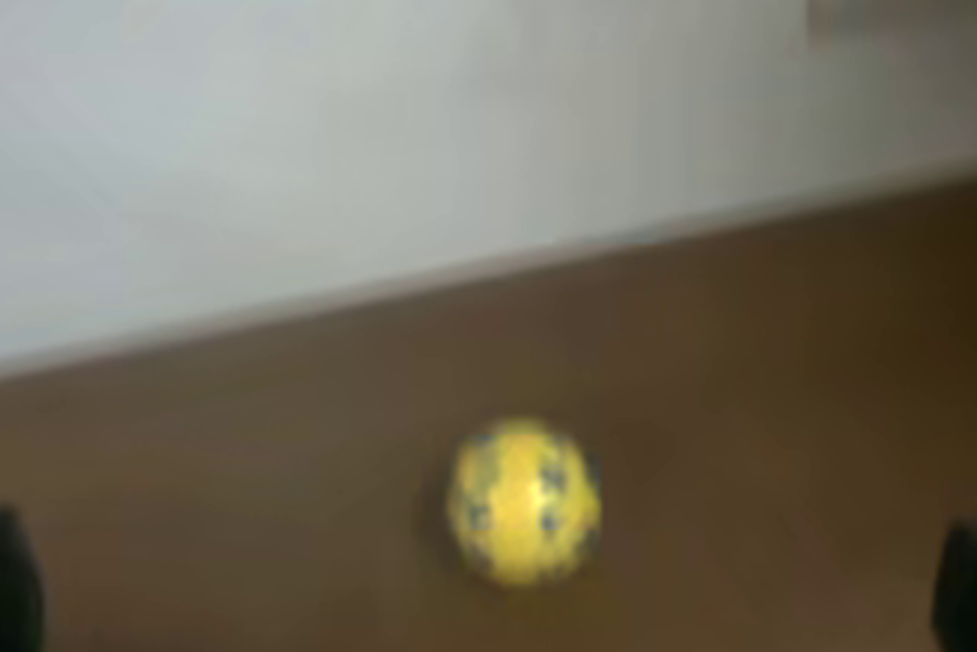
The gap from the gripper tips to the ball is around 0.313 metres.
